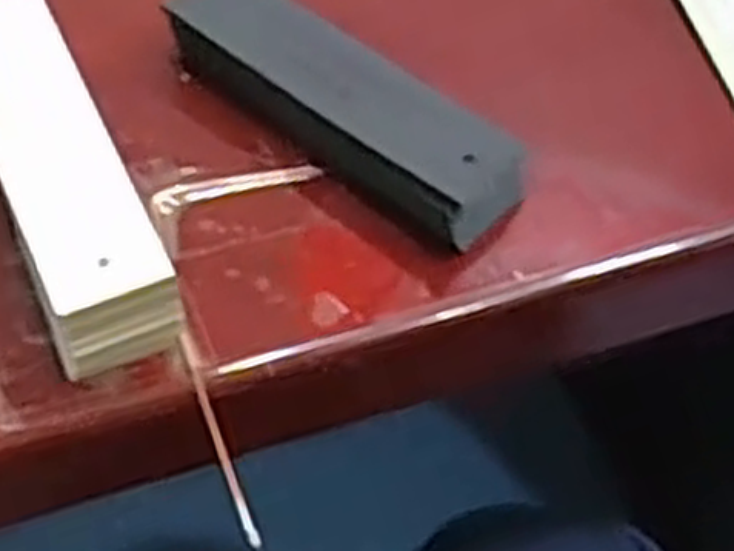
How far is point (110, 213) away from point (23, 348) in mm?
47

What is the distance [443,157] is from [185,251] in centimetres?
8.3

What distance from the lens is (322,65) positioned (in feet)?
1.255

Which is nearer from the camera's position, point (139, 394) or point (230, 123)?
point (139, 394)

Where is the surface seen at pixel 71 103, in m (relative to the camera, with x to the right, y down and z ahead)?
(-0.089, -0.052, 0.371)

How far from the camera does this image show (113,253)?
331mm

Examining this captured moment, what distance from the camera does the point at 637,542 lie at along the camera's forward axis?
0.588 meters

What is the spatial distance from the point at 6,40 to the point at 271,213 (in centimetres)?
9.6

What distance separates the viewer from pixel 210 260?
1.213ft

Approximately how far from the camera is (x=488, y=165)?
36.4cm

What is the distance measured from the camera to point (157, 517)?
1036mm

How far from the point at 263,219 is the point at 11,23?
98mm

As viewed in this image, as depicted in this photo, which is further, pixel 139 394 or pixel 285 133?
pixel 285 133

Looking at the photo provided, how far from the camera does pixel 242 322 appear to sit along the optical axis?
359mm

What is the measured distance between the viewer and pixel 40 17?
38.3cm

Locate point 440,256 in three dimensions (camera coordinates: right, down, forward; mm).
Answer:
(22, -6, 374)

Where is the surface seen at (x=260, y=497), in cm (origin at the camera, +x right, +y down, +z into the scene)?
(-9.0, 18.8, 104.0)

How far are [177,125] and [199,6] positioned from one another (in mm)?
40

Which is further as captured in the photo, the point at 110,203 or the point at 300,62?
the point at 300,62

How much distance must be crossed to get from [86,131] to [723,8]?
0.733ft

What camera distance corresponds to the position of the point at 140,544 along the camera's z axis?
103.4 centimetres
